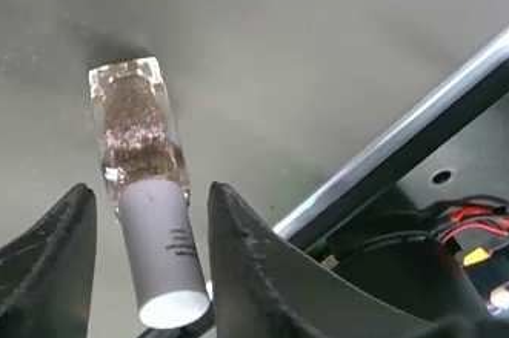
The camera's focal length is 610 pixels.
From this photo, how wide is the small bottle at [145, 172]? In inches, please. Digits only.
0.7
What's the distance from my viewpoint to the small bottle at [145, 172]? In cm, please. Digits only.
14.2
